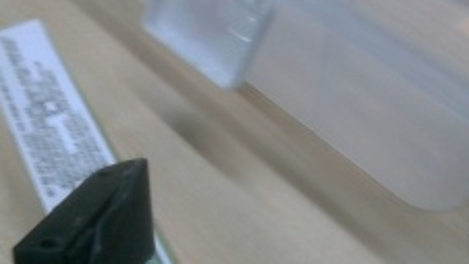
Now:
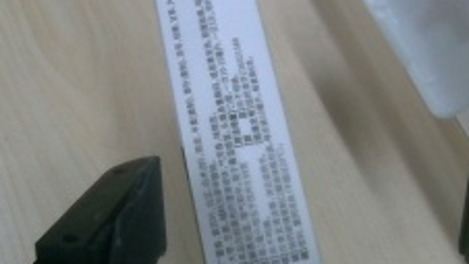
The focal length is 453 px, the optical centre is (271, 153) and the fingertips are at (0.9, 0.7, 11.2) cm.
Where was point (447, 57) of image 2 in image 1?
[218, 47]
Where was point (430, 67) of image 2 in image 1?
[213, 60]
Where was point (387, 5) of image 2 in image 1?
[171, 32]
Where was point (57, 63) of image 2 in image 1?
out of view
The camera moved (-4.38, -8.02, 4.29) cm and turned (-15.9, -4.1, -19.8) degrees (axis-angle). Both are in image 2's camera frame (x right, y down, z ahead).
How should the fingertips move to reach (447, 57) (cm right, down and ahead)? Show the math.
Same point in image 1: (218, 47)
Lens distortion: small
With the camera's turn undone = (218, 47) rotated by (15.9, 4.1, 19.8) degrees = (313, -104)
Disparity in y = -104 − 57 = -161 px
Pixels from centre = -104 − 153 = -257 px
Depth = (focal length × move down − pixels from centre × move ahead) ÷ disparity = (453 × (-8.02) − (-257) × 4.29) ÷ (-161) = (-3633.06 − (-1102.53)) ÷ (-161) = -2530.53 ÷ (-161) = 15.7 cm
Right of the camera = (x − centre x) × depth ÷ focal length = (447 − 271) × 15.7 ÷ 453 = 6.1 cm
Down from the camera = (y − centre y) × depth ÷ focal length = (57 − 153) × 15.7 ÷ 453 = -3.3 cm
From the fingertips = (right, down, depth) − fingertips = (6.1, -3.3, 15.7) − (0.9, 0.7, 11.2) = (5.2, -4.0, 4.5) cm
Between the fingers? no
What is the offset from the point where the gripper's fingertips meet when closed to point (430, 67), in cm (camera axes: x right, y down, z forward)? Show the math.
Same point in image 1: (213, 60)
Lens distortion: small
With the camera's turn undone = (213, 60) rotated by (15.9, 4.1, 19.8) degrees = (302, -90)
Disparity in y = -90 − 67 = -157 px
Pixels from centre = -90 − 153 = -243 px
Depth = (focal length × move down − pixels from centre × move ahead) ÷ disparity = (453 × (-8.02) − (-243) × 4.29) ÷ (-157) = (-3633.06 − (-1042.47)) ÷ (-157) = -2590.59 ÷ (-157) = 16.5 cm
Right of the camera = (x − centre x) × depth ÷ focal length = (430 − 271) × 16.5 ÷ 453 = 5.8 cm
Down from the camera = (y − centre y) × depth ÷ focal length = (67 − 153) × 16.5 ÷ 453 = -3.1 cm
From the fingertips = (right, down, depth) − fingertips = (5.8, -3.1, 16.5) − (0.9, 0.7, 11.2) = (4.9, -3.8, 5.3) cm
Between the fingers? no
